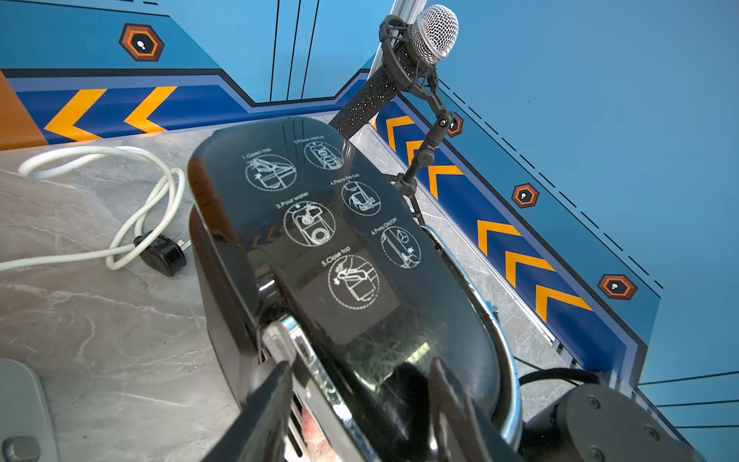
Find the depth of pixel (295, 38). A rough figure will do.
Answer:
It's roughly 46cm from the lens.
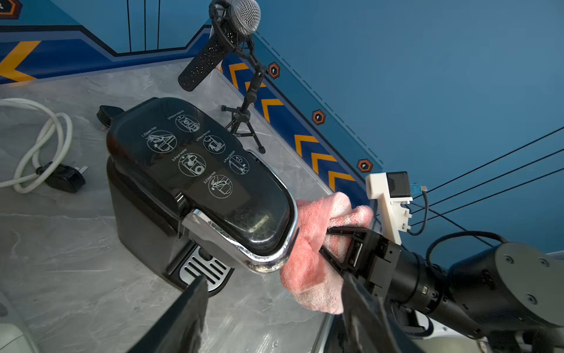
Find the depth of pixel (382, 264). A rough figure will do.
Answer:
It's roughly 21cm from the lens.
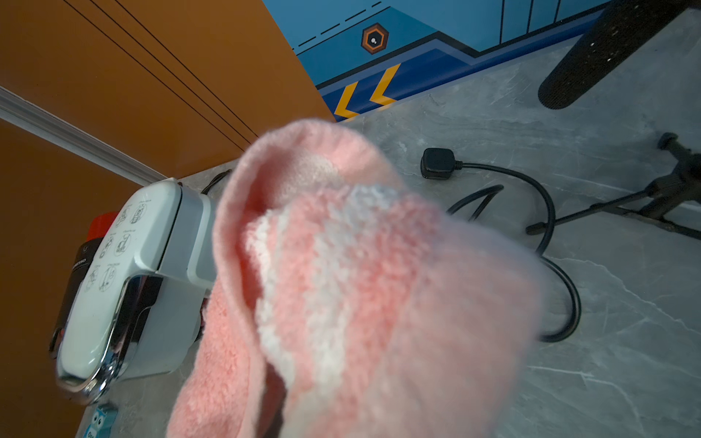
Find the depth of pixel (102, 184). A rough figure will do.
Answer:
It's roughly 66cm from the lens.
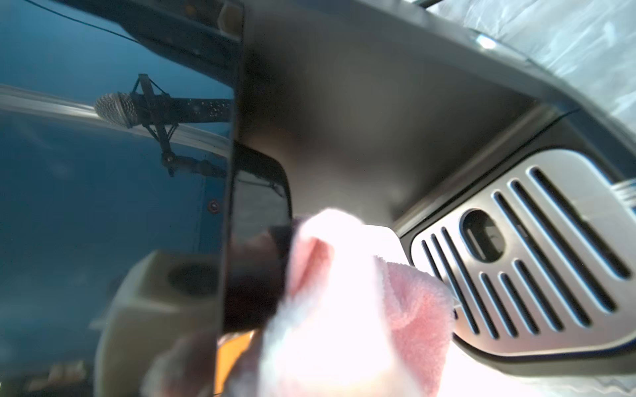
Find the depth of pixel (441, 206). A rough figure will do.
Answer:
It's roughly 16cm from the lens.
